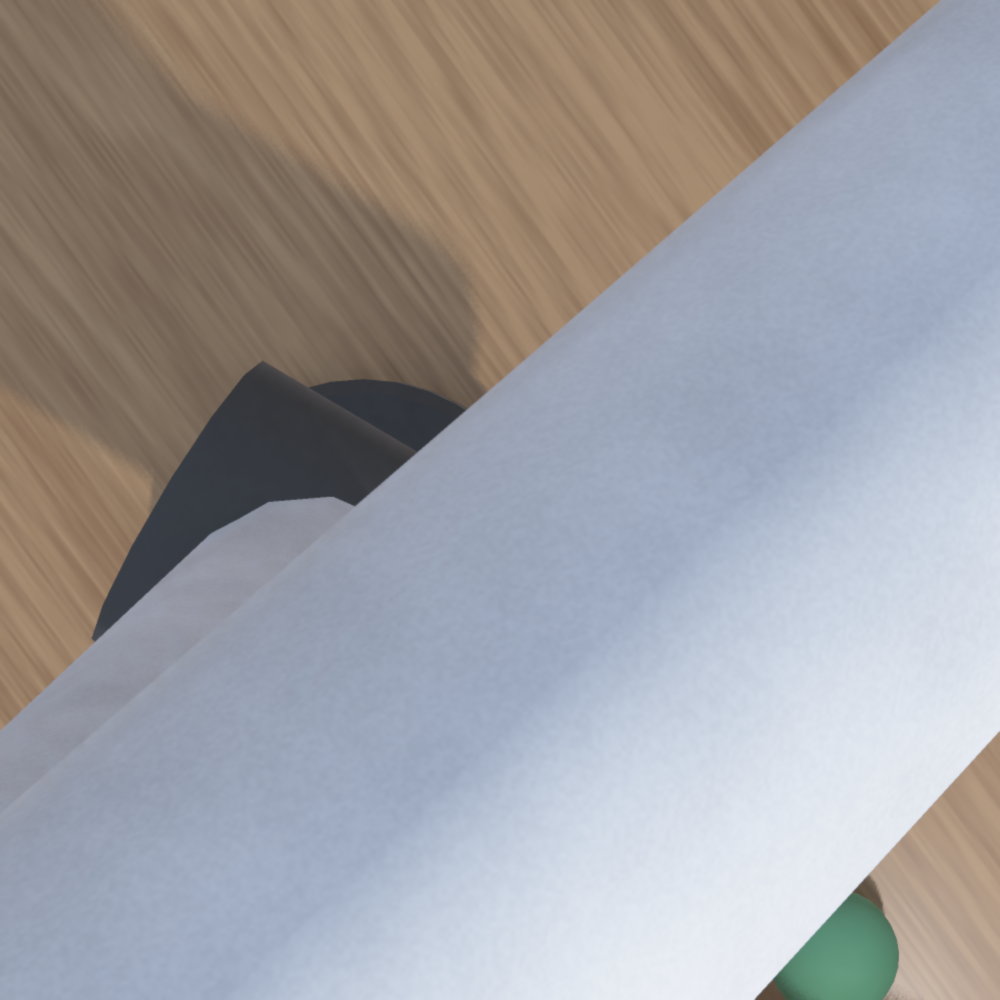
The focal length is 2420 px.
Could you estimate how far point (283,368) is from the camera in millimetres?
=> 760 millimeters
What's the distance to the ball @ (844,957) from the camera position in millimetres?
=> 723 millimeters
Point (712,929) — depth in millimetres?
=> 230 millimeters
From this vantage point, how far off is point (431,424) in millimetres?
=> 724 millimeters
